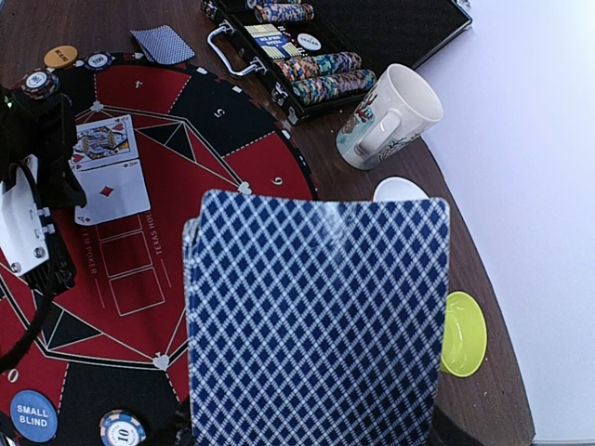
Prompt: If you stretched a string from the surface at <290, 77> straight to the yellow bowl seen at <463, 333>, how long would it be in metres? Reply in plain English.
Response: About 0.436 meters apart.

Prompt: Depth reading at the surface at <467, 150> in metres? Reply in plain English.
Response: I'd say 0.503 meters.

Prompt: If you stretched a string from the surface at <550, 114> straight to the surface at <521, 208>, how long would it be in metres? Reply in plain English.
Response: 0.164 meters

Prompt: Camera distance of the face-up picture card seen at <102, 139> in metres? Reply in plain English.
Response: I'd say 0.291 meters.

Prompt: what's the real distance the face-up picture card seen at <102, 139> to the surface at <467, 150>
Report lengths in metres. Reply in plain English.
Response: That's roughly 0.557 meters.

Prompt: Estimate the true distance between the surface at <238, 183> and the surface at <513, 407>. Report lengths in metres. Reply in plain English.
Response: ~0.607 meters

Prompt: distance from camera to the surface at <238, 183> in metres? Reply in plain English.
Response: The depth is 0.349 meters.

